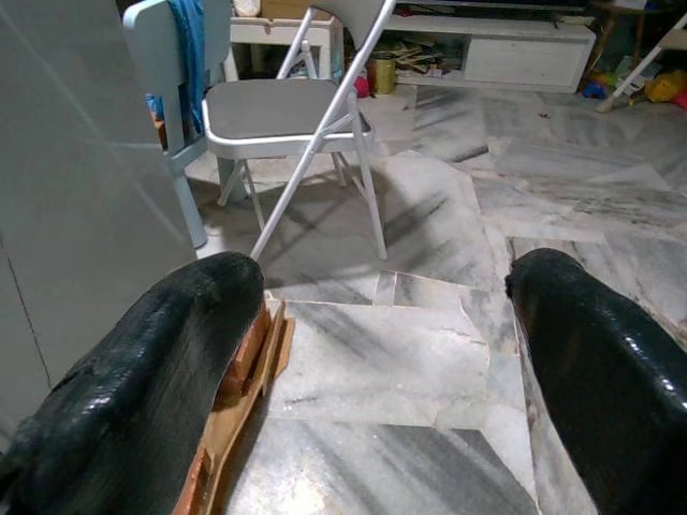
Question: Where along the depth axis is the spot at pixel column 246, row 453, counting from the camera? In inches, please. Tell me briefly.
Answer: Somewhere near 32.7 inches.

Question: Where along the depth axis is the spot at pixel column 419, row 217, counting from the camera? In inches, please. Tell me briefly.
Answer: Somewhere near 54.5 inches.

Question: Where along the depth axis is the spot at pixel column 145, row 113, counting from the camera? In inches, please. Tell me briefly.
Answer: Somewhere near 25.8 inches.

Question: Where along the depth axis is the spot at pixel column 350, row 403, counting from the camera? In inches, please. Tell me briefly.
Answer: Somewhere near 35.9 inches.

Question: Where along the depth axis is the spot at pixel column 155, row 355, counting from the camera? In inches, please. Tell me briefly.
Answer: Somewhere near 2.5 inches.

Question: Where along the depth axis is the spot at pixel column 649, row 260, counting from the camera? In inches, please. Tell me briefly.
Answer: Somewhere near 49.0 inches.

